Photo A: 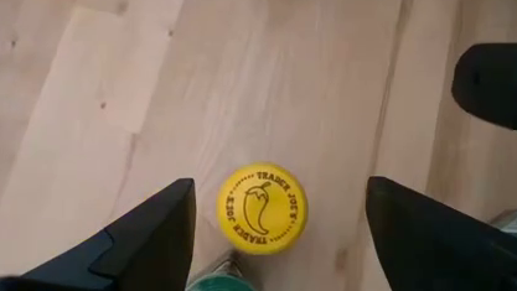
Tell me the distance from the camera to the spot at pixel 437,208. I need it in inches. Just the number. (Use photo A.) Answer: 3.4
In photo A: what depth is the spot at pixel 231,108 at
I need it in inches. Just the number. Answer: 13.1
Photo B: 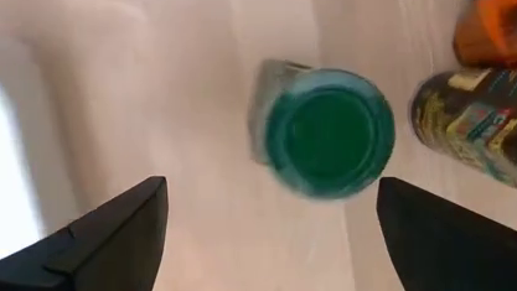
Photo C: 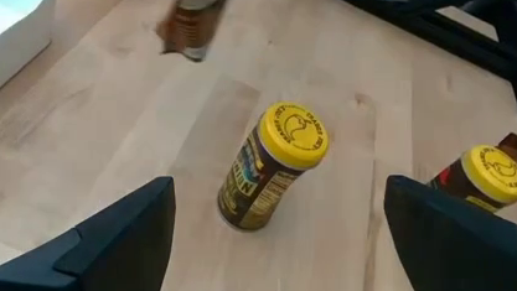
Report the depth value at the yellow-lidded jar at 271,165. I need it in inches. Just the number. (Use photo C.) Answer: 10.4
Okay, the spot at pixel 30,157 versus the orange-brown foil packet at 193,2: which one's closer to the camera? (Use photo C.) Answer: orange-brown foil packet at 193,2
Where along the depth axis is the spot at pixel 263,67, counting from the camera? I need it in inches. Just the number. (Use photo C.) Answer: 18.3
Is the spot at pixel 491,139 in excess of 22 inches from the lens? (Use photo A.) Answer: No.
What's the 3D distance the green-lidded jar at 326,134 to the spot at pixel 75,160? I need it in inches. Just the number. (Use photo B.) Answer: 6.8
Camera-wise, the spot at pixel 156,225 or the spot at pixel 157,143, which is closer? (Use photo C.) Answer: spot at pixel 156,225
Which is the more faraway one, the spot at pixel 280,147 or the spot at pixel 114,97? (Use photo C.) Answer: spot at pixel 114,97
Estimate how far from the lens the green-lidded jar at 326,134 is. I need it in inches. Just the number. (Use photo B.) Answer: 5.2
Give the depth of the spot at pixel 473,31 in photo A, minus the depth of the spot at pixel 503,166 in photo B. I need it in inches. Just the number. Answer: 7.3
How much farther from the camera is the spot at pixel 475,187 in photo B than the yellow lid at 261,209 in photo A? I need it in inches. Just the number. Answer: 1.8
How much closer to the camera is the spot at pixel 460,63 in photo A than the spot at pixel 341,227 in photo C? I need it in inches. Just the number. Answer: 7.2
